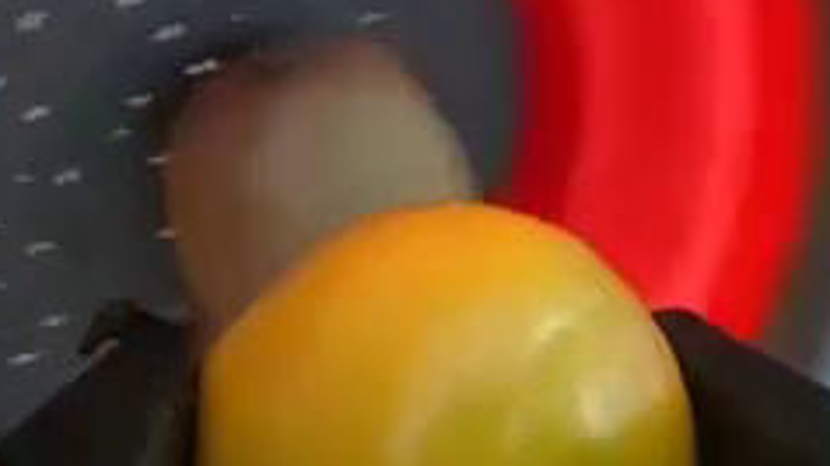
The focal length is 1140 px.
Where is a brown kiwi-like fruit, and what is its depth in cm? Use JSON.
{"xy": [309, 141], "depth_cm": 17.7}
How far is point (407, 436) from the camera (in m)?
0.084
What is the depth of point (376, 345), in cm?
8.7
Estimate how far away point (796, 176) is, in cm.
20.4
